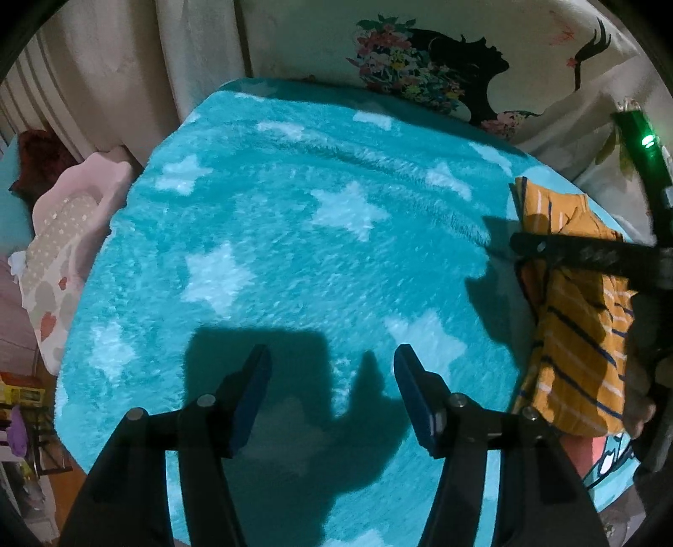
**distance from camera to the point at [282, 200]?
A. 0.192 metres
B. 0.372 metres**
A. 0.192 metres

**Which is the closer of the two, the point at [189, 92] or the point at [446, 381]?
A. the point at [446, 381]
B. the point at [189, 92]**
A. the point at [446, 381]

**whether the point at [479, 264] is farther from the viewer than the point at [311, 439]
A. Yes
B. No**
A. Yes

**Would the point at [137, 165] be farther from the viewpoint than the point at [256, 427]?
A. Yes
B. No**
A. Yes

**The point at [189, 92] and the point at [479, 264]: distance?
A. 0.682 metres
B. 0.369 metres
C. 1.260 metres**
B. 0.369 metres

